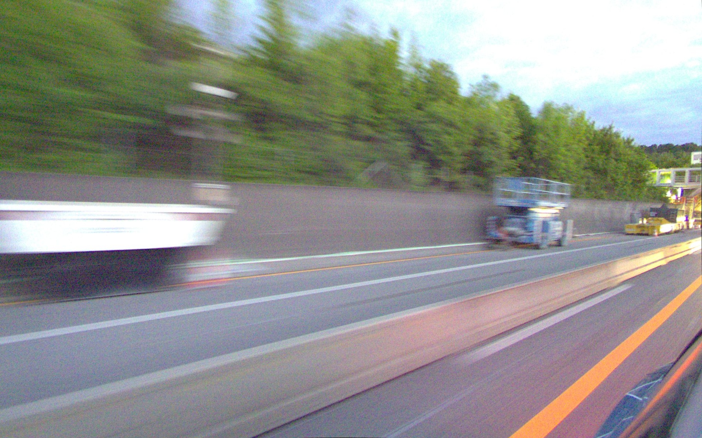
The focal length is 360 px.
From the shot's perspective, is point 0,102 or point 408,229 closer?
point 0,102

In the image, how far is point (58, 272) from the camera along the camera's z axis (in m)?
5.79

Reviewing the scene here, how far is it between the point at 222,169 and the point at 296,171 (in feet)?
9.16

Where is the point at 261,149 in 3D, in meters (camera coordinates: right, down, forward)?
(-3.30, -2.45, 14.14)

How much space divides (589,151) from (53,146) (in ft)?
160

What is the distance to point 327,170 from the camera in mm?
14447

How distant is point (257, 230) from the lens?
10415 mm

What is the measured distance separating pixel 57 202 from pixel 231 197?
3840mm

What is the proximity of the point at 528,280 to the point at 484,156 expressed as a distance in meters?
14.7

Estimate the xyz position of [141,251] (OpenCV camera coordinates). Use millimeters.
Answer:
(-3664, 638, 6497)

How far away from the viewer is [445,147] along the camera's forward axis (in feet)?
65.7

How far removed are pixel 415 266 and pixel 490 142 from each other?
55.4 ft

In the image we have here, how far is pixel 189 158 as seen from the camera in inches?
483

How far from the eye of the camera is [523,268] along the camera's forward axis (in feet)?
33.3

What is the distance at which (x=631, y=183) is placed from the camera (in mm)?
48712

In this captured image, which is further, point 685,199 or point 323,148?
point 685,199

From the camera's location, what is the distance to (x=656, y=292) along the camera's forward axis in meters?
7.16

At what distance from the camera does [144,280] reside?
6.55 meters

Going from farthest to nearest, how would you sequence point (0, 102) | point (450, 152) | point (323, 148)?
point (450, 152)
point (323, 148)
point (0, 102)

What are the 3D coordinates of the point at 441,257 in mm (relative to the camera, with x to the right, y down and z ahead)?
(3326, 1419, 12636)

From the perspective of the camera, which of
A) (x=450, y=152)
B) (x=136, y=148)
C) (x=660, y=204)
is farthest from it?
(x=660, y=204)

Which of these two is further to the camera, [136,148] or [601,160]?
[601,160]

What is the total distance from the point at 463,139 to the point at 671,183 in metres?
59.3
